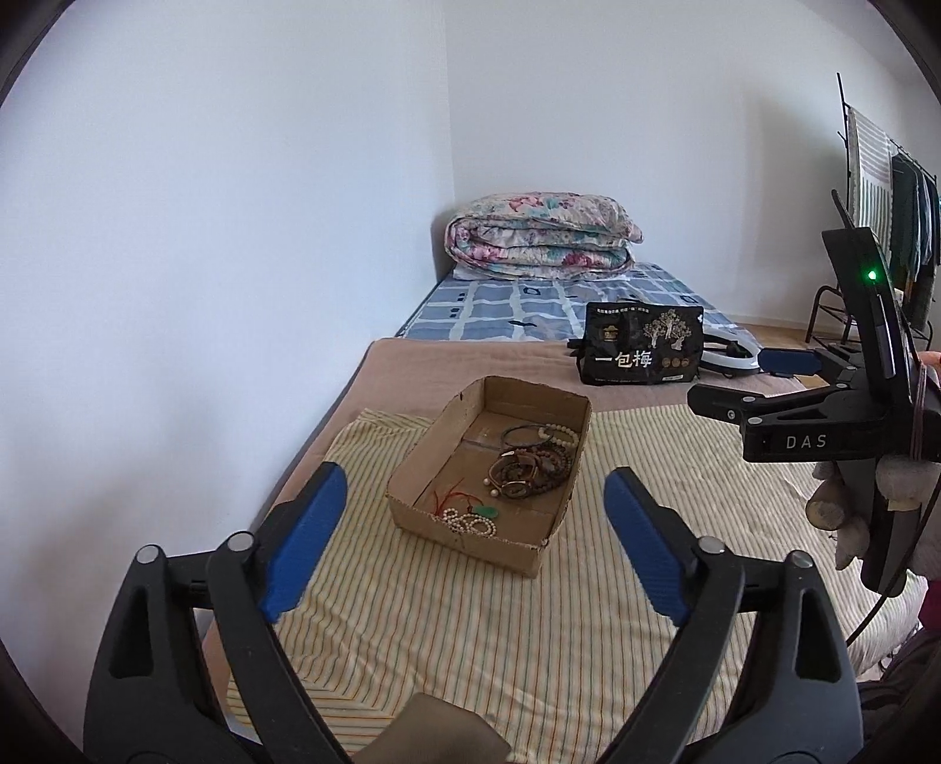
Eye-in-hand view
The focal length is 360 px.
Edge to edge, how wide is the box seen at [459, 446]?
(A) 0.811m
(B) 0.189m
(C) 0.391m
B
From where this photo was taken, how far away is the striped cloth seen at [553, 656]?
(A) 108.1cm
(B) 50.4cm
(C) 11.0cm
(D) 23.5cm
D
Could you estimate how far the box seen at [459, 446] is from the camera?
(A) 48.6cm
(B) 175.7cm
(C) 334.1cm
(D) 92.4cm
A
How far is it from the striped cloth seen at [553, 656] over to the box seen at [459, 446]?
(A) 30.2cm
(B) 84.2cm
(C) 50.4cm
A
